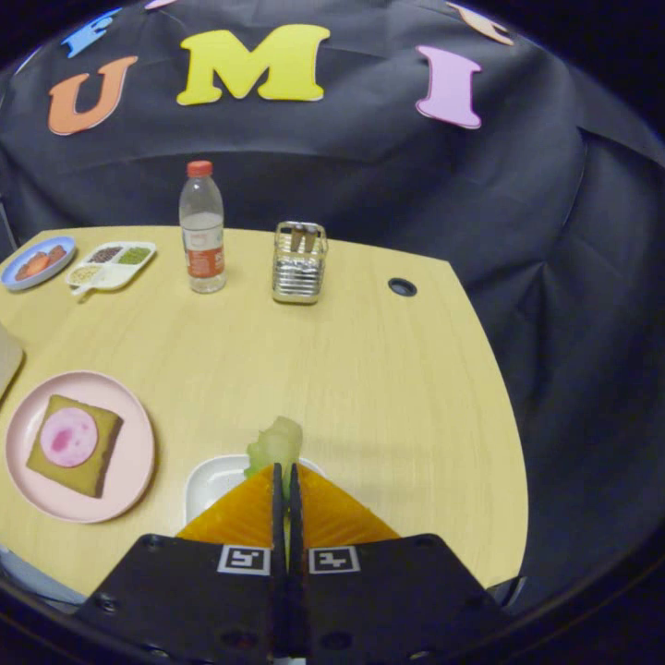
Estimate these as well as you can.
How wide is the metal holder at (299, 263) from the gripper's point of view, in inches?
2.9
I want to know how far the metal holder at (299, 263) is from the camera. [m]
0.409
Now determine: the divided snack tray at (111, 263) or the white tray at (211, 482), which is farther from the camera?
divided snack tray
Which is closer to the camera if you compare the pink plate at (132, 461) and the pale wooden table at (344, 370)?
pink plate
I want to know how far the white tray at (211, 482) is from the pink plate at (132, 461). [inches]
3.3
